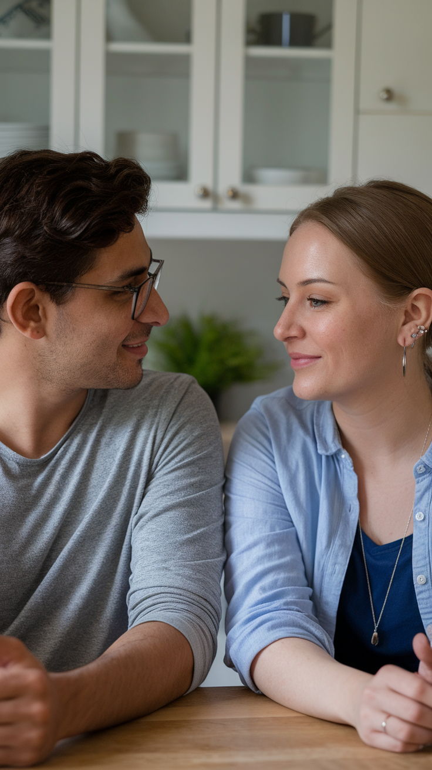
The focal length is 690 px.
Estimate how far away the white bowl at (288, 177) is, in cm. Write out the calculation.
Opposite edges: (251, 175), (326, 175)
Real size ≈ 25.0 cm
Size in the image = 326 - 251 = 75 px
Distance from the camera = focal length · real size / size in the image = 690 · 25.0 / 75 = 230.0 cm
